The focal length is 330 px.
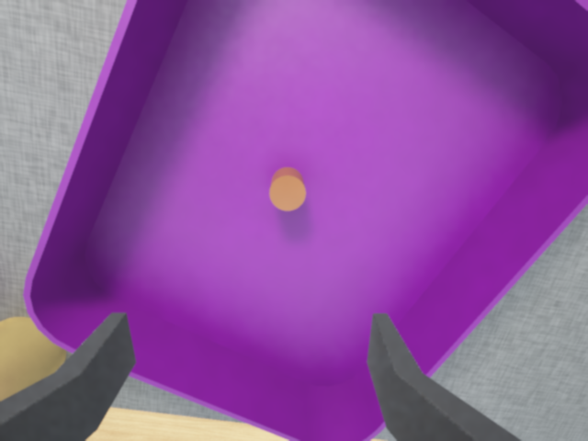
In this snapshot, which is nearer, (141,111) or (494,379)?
(141,111)

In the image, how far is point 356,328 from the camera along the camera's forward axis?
26.9 centimetres

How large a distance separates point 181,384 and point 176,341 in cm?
3.7

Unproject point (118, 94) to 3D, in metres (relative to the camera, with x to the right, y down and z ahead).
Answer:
(-0.090, -0.065, 0.170)

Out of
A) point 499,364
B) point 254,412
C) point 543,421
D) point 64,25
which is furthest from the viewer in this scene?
point 543,421

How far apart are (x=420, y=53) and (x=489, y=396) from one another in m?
0.295

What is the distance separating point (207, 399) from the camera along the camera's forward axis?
0.223 m

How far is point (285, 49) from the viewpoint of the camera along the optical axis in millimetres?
200

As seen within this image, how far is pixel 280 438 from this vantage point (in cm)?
156.6

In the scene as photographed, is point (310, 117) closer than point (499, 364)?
Yes

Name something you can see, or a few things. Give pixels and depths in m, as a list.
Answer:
- cylinder [288, 189]: 0.201 m
- bin [385, 220]: 0.238 m

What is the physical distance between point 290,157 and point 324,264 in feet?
0.273

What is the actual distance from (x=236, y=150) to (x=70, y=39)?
0.380ft

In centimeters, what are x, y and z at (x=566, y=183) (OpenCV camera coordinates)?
(15.8, -2.2, 19.2)

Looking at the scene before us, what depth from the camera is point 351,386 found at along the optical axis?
0.915 feet

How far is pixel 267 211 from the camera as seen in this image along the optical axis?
0.234 m

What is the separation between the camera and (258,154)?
221 millimetres

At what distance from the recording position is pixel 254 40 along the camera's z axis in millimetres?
198
